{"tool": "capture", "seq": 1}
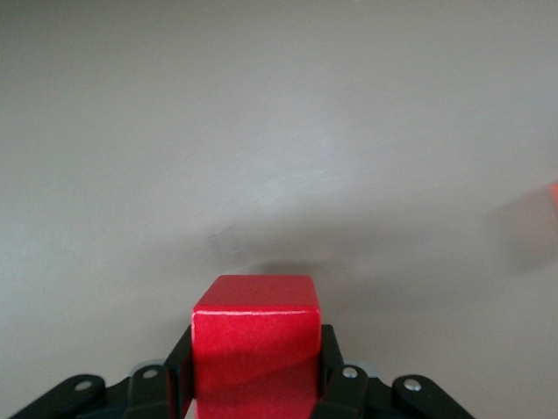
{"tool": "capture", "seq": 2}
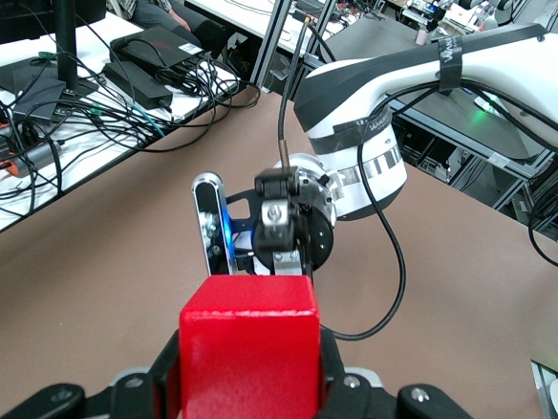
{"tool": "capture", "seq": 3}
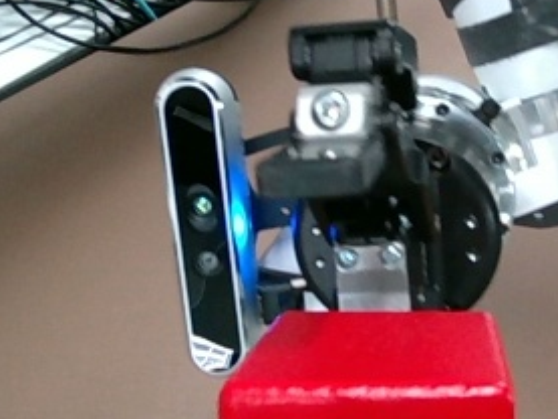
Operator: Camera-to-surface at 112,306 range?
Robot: 0.616 m
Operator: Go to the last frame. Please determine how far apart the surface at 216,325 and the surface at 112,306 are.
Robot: 0.356 m
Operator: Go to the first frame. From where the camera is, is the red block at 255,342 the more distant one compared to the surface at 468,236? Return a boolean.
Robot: False
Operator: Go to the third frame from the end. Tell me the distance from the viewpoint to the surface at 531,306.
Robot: 0.232 m
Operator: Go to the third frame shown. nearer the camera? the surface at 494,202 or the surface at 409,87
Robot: The surface at 409,87
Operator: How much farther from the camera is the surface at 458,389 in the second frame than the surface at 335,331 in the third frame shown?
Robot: 0.500 m
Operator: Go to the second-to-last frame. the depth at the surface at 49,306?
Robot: 0.511 m
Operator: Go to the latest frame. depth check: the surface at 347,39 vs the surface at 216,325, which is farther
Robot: The surface at 216,325
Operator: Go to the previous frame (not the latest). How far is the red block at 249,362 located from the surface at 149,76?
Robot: 1.096 m
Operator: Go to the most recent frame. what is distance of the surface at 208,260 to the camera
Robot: 0.267 m
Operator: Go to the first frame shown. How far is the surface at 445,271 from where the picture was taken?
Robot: 0.233 m
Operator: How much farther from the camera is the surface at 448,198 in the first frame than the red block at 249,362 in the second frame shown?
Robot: 0.099 m
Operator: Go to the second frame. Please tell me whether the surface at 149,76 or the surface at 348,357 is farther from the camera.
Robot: The surface at 149,76
